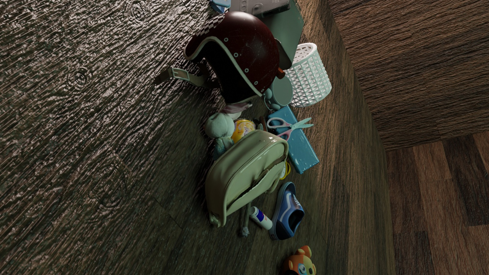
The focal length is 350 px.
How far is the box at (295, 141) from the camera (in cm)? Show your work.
Edge pixels: (280, 108), (316, 164)
Real size ~ 23.7 cm
Size in the image = sqrt((316 - 280)**2 + (164 - 108)**2) = 67 px
Depth = focal length * real size / size in the image = 350 * 23.7 / 67 = 123.8 cm
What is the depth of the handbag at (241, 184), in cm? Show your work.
Edge pixels: (206, 204), (286, 141)
Real size ~ 24.3 cm
Size in the image = sqrt((286 - 206)**2 + (204 - 141)**2) = 102 px
Depth = focal length * real size / size in the image = 350 * 24.3 / 102 = 83.4 cm
